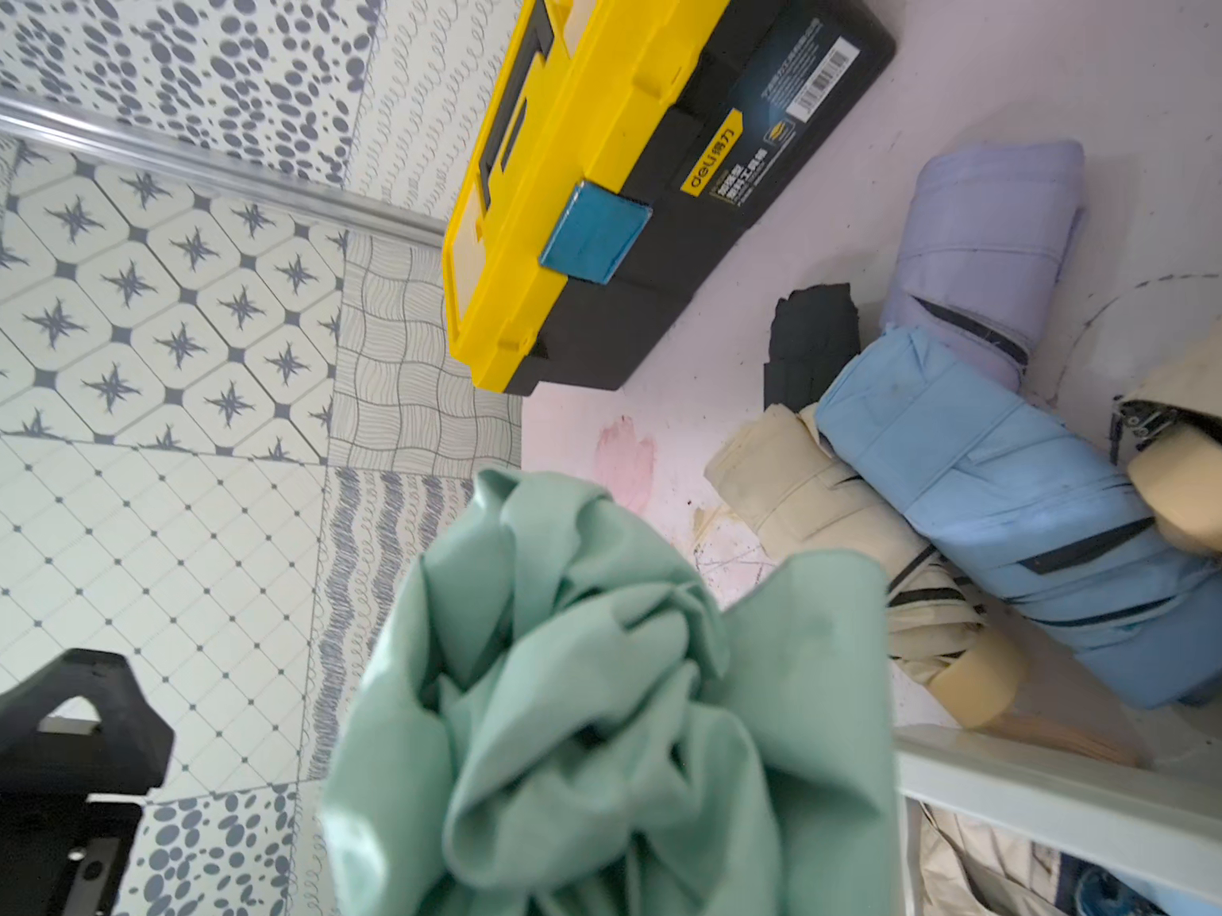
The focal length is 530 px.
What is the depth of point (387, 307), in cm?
76.6
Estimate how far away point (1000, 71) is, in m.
0.27
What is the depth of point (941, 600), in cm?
22.8
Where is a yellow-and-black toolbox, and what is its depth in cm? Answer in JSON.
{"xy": [662, 107], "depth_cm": 30.1}
